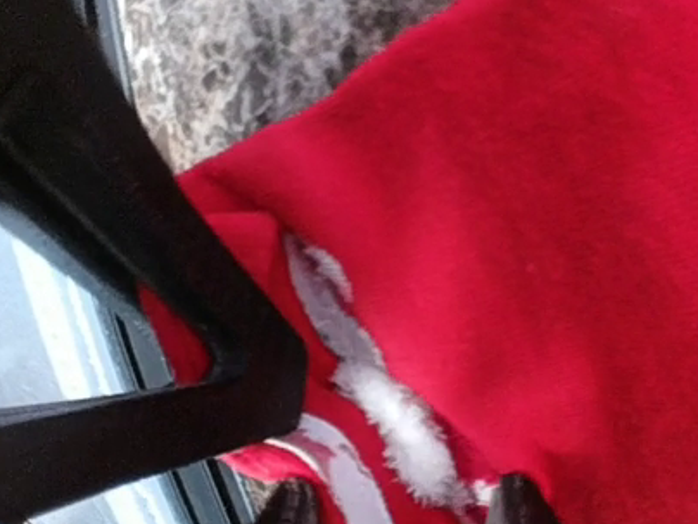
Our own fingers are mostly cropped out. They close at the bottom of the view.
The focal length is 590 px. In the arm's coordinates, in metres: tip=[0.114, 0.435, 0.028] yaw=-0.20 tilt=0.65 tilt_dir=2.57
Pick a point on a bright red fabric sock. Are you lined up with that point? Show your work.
Bright red fabric sock: at (640, 204)
Spot straight below the gripper: (443, 471)
Error right in the picture ≈ 0.022 m
Error up in the picture ≈ 0.043 m
Picture right, in the arm's axes = (cos(yaw), sin(yaw)) = (cos(-0.20), sin(-0.20)) = (0.980, -0.199)
Picture up, in the arm's axes = (-sin(yaw), cos(yaw)) = (0.199, 0.980)
Move = error right × picture right + error up × picture up = 0.022 × (0.980, -0.199) + 0.043 × (0.199, 0.980) = (0.030, 0.038) m
Target = tip + move = (0.114, 0.435) + (0.030, 0.038) = (0.144, 0.473) m
Length of the move = √(0.030² + 0.038²) = 0.048 m
Lined up (within 0.02 m)? 0.048 ≥ 0.02, so no
